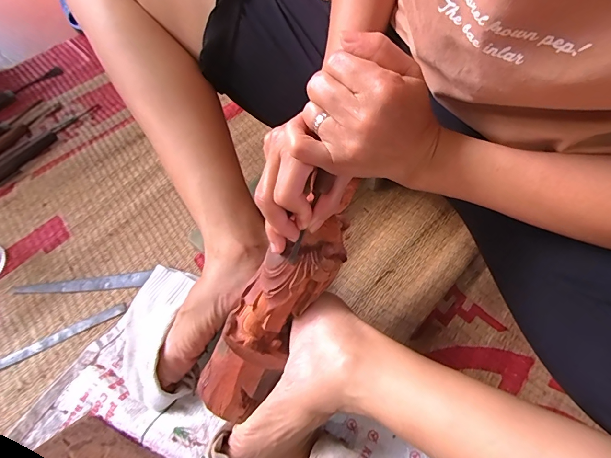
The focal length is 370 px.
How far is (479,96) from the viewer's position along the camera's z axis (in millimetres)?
234

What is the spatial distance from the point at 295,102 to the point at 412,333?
0.983 feet

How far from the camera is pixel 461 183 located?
269mm

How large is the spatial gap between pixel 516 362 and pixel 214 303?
0.353 meters

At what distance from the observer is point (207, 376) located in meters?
0.366

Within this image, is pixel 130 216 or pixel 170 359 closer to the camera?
pixel 170 359

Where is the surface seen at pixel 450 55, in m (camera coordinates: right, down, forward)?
(0.093, -0.111, 0.224)

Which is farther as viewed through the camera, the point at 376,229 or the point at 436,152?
the point at 376,229

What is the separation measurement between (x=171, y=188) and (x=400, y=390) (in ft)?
1.416

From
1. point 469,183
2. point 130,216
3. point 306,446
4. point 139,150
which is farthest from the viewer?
point 139,150

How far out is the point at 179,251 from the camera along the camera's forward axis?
51.6cm

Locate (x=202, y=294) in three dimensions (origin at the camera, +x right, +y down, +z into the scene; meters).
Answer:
(-0.105, 0.068, 0.396)

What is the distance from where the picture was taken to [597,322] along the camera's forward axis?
0.249m

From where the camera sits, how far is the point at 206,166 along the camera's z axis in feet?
1.334

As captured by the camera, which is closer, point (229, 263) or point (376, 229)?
point (229, 263)

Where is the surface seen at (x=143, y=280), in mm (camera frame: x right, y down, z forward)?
(-208, 67, 501)

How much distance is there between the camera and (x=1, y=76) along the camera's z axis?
0.706 meters

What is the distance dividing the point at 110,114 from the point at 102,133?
4.5 centimetres

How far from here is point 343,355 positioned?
322 millimetres

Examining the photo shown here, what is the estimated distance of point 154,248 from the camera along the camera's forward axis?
522 mm

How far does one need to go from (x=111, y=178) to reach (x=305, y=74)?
14.02 inches

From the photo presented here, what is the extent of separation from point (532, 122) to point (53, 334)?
54.8cm

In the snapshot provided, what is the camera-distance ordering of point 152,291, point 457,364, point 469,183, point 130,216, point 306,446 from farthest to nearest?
1. point 130,216
2. point 152,291
3. point 457,364
4. point 306,446
5. point 469,183
